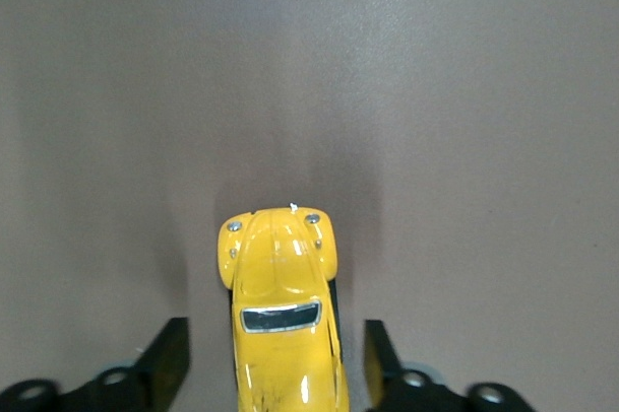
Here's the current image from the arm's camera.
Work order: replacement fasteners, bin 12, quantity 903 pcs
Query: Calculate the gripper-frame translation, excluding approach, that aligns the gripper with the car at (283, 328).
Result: 0.3 cm to the right, 1.5 cm up
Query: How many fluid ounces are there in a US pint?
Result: There are 16 US fluid ounces in a US pint.
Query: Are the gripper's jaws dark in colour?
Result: Yes, both jaws are black.
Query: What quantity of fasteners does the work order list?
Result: 903 pcs
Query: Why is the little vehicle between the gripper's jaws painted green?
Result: It's yellow, not green.
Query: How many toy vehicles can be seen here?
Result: Just one.
